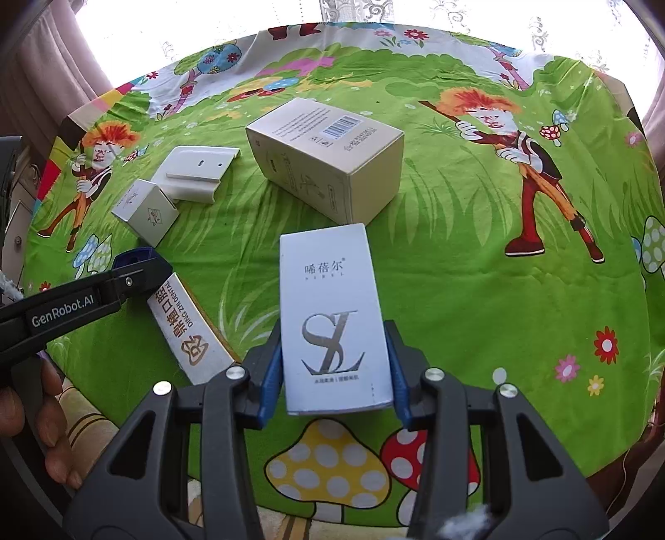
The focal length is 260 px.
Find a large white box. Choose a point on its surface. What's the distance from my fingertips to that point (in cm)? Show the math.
Where the fingertips would meet: pixel (338, 327), depth ≈ 12.9 cm
Large white box: pixel (333, 336), depth ≈ 9.6 cm
Forward = object depth - fingertip depth = 9.6 - 12.9 = -3.3 cm
Right of the fingertips ≈ -0.2 cm
Down from the fingertips ≈ -0.6 cm
Straight-line distance = sqrt(forward^2 + right^2 + down^2) = sqrt((-3.3)^2 + (-0.2)^2 + (-0.6)^2) = 3.4 cm
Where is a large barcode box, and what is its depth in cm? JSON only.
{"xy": [336, 158], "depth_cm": 12.1}
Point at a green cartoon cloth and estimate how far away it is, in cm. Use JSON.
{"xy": [518, 244], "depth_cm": 14.2}
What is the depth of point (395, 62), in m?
0.296
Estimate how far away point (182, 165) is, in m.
0.191
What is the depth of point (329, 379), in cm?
8.7
